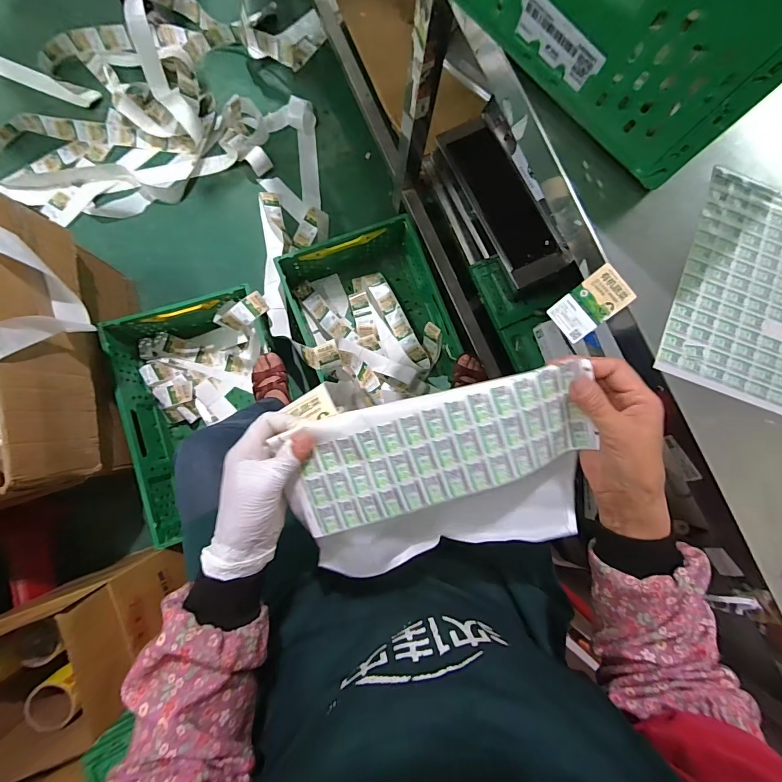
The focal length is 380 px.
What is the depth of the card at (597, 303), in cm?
48.8
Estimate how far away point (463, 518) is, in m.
0.333
